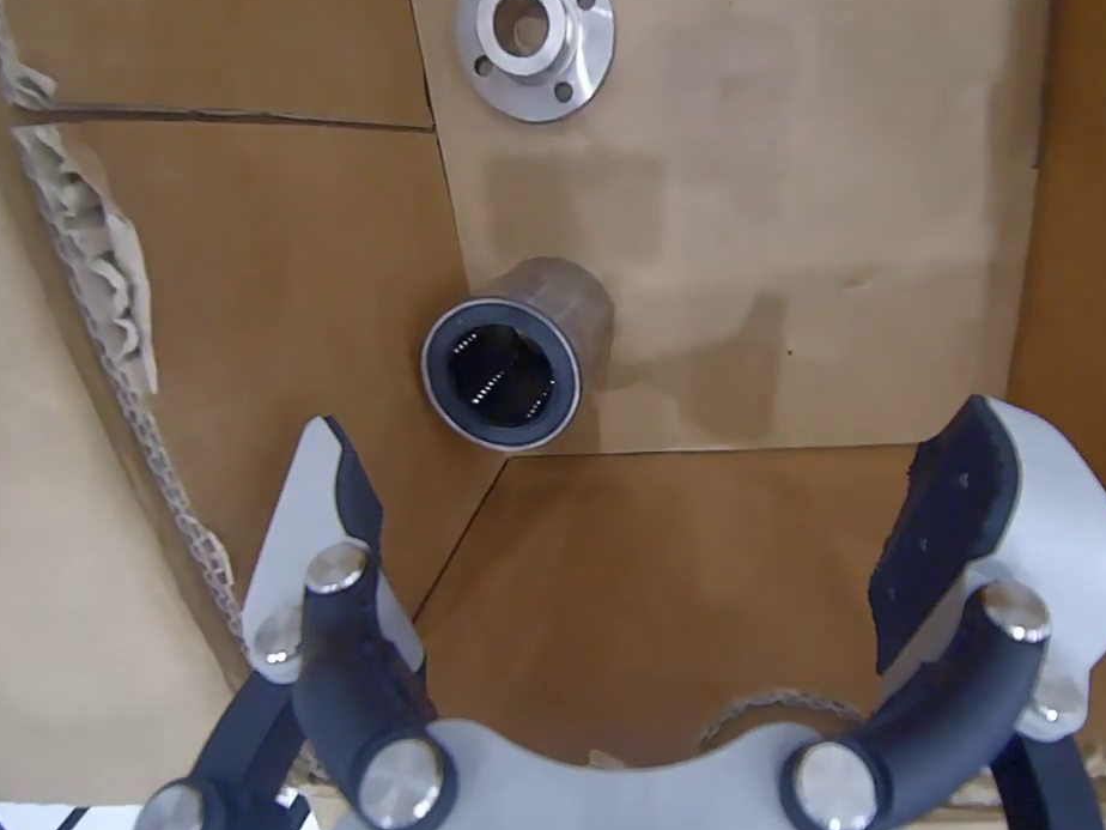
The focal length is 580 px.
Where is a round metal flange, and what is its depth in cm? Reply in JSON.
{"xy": [532, 16], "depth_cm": 18.9}
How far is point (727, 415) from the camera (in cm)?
24.8
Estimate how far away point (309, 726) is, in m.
0.07
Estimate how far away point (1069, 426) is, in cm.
19.0
